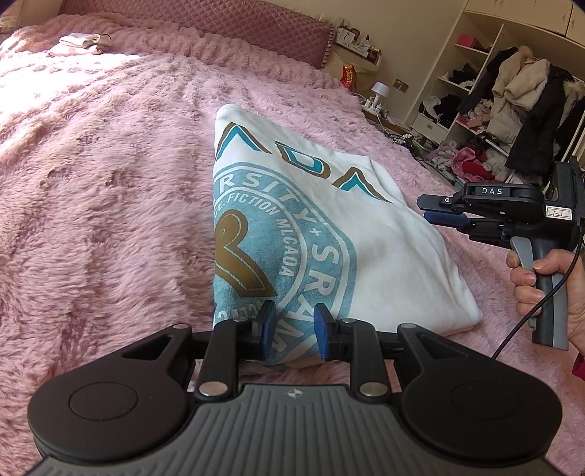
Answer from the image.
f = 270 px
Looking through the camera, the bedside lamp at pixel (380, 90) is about 53in away.
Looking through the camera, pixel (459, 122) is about 77in away.
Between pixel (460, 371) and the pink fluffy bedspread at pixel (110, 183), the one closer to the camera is pixel (460, 371).
